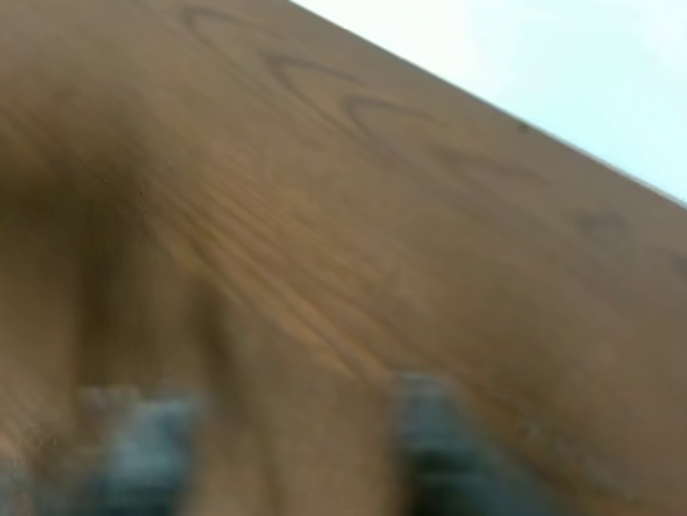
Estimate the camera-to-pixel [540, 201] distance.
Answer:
55.2 cm.
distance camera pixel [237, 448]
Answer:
36.3 cm.
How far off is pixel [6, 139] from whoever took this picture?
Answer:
45.1 cm.
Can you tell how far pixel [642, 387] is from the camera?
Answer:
46.2 cm.
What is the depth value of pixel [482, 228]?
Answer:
51.7 cm.
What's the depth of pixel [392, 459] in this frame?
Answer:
38.4 cm.
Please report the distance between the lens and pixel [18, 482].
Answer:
32.1 cm.
